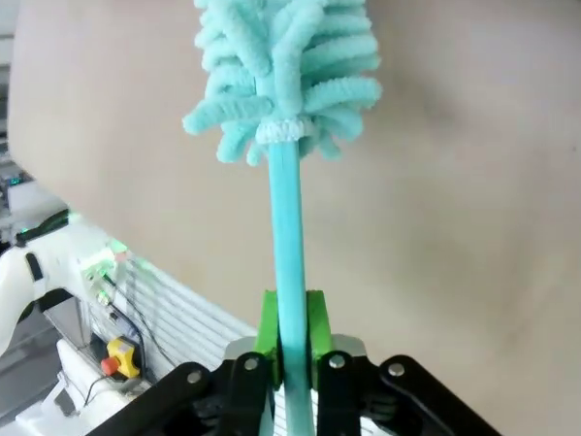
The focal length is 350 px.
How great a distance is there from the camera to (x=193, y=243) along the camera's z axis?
1.251 feet

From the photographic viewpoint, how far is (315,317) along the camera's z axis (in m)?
0.125

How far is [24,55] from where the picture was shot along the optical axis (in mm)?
481

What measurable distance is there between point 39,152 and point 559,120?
72.5 cm

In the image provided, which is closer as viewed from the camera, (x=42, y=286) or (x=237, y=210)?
(x=237, y=210)

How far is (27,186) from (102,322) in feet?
5.031

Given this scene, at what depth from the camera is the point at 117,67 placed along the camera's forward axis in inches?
14.52

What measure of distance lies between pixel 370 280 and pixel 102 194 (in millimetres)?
374

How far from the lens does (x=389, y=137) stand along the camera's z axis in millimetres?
257

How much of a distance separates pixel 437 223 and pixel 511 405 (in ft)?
0.665

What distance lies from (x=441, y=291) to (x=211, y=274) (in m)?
0.242

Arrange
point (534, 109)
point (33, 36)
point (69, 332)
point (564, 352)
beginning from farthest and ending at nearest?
point (69, 332), point (33, 36), point (564, 352), point (534, 109)

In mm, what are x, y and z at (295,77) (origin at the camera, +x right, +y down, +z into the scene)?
(2, -41, 97)

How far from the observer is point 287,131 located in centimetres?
10.3

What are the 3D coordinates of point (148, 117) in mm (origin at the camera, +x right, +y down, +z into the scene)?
(-160, -116, 364)

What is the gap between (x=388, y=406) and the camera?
0.091 m

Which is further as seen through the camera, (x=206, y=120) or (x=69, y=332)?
(x=69, y=332)

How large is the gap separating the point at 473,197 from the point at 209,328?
525 millimetres

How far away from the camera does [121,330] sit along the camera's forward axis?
29.98 inches

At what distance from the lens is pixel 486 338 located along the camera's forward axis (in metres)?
0.258

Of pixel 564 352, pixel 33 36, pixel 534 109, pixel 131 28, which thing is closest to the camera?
pixel 534 109

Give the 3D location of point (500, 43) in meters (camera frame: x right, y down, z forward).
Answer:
(0.151, -0.127, 0.198)

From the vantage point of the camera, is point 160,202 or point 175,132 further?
point 160,202
